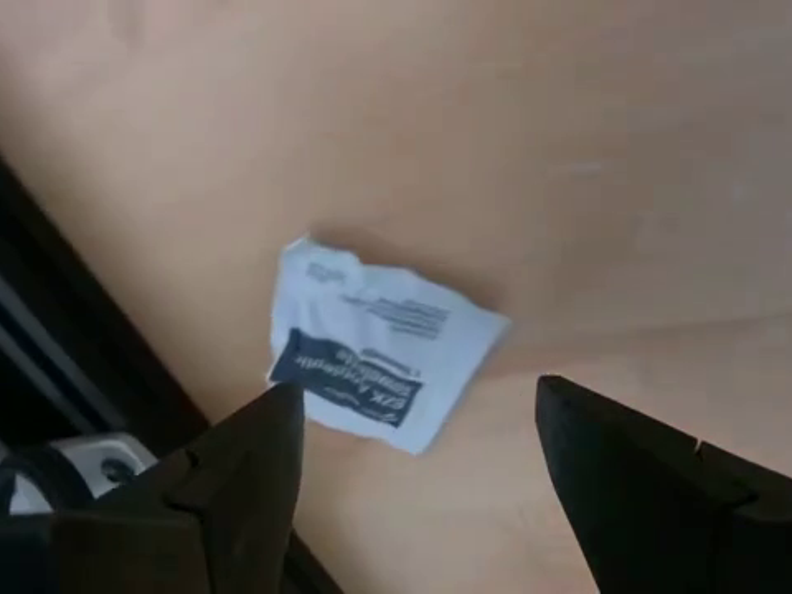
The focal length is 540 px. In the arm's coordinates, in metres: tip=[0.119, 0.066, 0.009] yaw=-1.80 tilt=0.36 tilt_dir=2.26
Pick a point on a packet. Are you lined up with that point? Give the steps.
Packet: at (380, 345)
Where the gripper would land: (428, 342)
Gap right in the picture ≈ -0.011 m
Gap up in the picture ≈ -0.004 m
Picture right, in the arm's axes = (cos(yaw), sin(yaw)) = (cos(-1.80), sin(-1.80)) = (-0.227, -0.974)
Picture up, in the arm's axes = (-sin(yaw), cos(yaw)) = (0.974, -0.227)
Move = gap right * picture right + gap up * picture up = -0.011 * (-0.227, -0.974) + (-0.004) * (0.974, -0.227) = (-0.001, 0.012) m
Target = tip + move = (0.119, 0.066) + (-0.001, 0.012) = (0.118, 0.078) m
Length of the move = sqrt((-0.001)^2 + 0.012^2) = 0.012 m
Lined up (within 0.02 m)? 0.012 < 0.02, so yes
